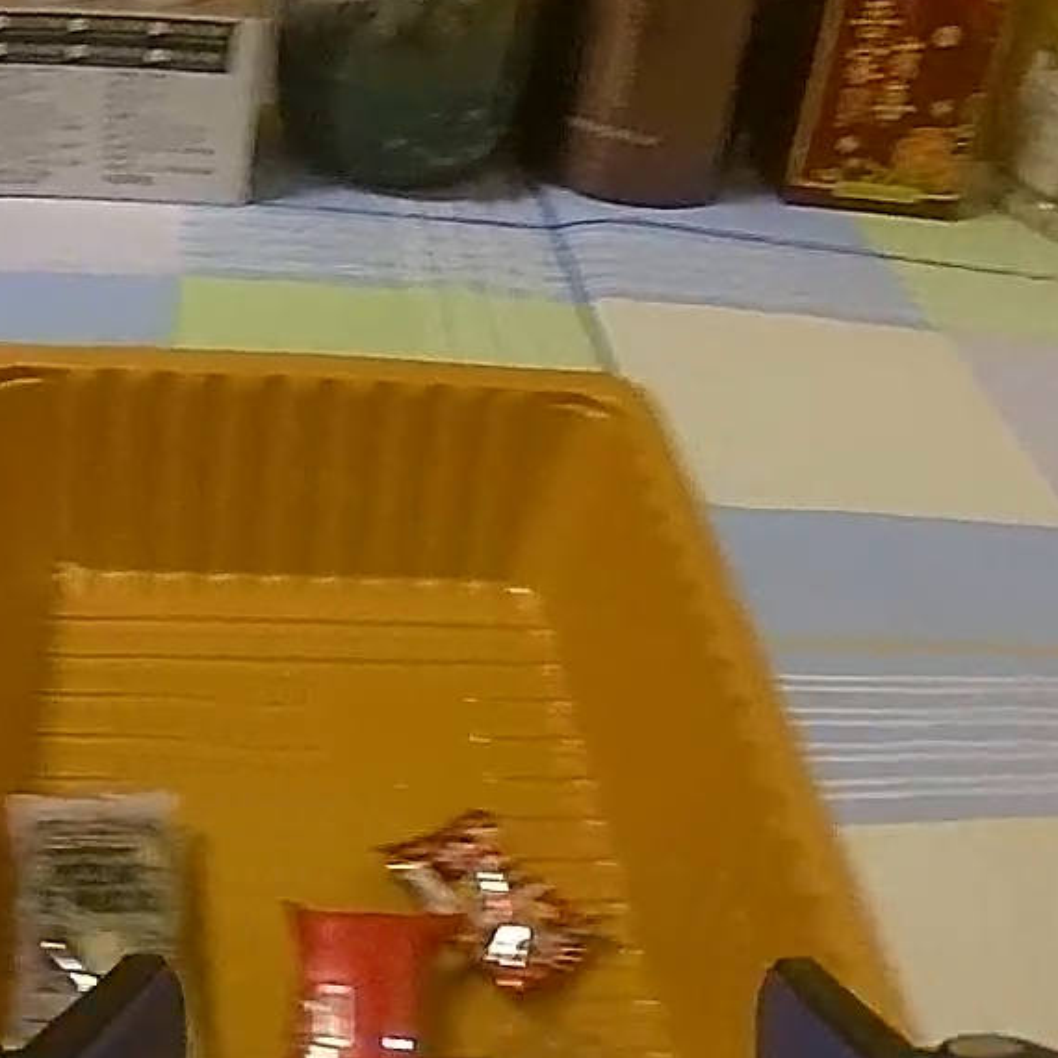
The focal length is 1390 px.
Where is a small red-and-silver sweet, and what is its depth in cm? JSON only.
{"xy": [502, 906], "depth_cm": 33.3}
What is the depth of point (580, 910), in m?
0.35
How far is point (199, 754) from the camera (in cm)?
37.2
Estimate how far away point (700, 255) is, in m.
0.64
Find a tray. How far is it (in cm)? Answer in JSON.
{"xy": [708, 659], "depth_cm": 34.6}
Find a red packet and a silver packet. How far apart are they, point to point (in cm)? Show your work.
Red packet: pixel (357, 1042), depth ≈ 28.3 cm
Silver packet: pixel (95, 891), depth ≈ 30.4 cm
Gap across the image ≈ 6.7 cm
Depth gap = 30.4 − 28.3 = 2.1 cm
Total distance = √(gap across the image² + depth gap²) = √(6.7² + 2.1²) = 7.0 cm
